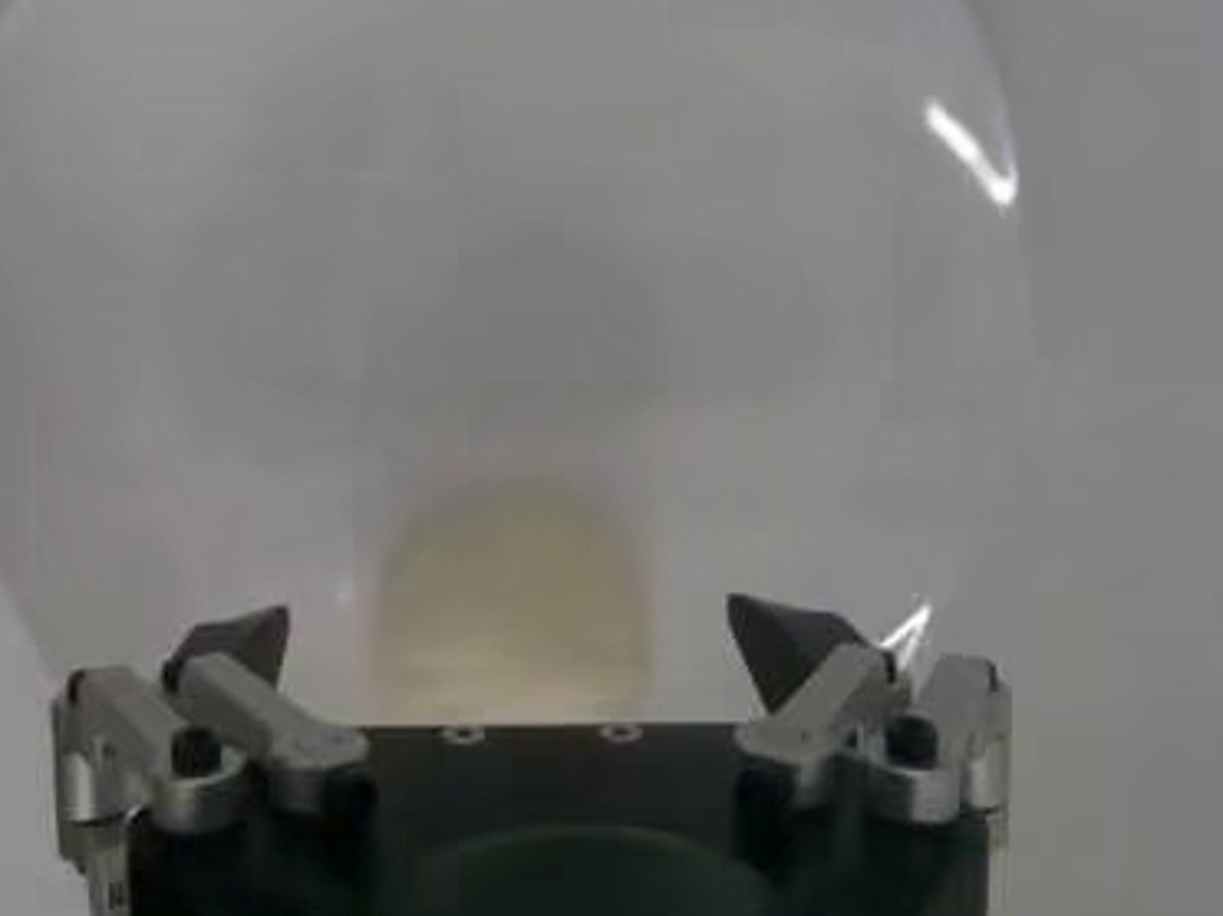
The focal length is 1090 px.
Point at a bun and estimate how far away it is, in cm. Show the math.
Position in the image: (515, 591)
Edge pixels: (379, 606), (645, 594)
Size in pixels = sqrt((645 - 379)^2 + (606 - 594)^2) = 266 px
Actual size ≈ 8.3 cm
Depth = focal length * actual size / size in pixels = 1090 * 8.3 / 266 = 34.0 cm
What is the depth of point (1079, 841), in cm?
40.2
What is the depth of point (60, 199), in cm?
26.2
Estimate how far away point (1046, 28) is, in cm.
36.2
